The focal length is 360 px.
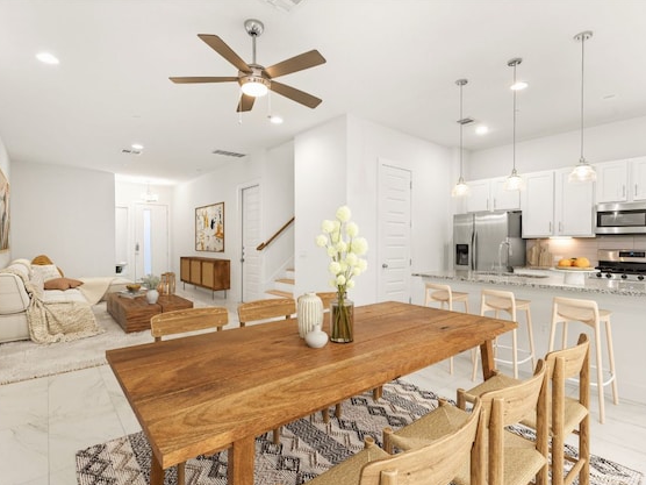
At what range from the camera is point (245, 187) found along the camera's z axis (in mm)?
7195

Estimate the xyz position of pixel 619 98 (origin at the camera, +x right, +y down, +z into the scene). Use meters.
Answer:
(3.40, -1.65, 3.96)

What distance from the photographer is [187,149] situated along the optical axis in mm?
6482

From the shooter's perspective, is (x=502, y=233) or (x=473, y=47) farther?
(x=502, y=233)

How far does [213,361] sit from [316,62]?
1.91 metres

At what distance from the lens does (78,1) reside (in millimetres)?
2533

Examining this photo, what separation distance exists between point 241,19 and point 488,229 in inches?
179

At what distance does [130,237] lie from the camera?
10003 mm

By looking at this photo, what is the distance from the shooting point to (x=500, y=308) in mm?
3059

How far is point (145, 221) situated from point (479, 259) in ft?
29.1

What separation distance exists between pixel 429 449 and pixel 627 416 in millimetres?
2744

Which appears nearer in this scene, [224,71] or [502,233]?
[224,71]

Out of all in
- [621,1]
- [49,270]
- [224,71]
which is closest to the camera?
[621,1]

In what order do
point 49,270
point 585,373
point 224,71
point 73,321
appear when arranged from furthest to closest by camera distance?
point 49,270, point 73,321, point 224,71, point 585,373

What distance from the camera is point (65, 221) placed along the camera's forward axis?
8005 mm

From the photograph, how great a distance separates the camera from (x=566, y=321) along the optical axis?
111 inches

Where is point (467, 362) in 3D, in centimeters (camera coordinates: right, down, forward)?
(152, 125, 366)

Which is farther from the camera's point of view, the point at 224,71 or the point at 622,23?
the point at 224,71

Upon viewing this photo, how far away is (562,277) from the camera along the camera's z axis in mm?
3480

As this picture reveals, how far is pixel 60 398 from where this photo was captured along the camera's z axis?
296 cm

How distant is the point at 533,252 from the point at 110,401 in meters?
5.84

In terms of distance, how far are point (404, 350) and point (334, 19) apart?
7.93 feet

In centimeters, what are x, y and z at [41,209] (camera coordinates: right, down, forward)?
(-594, -68, 775)
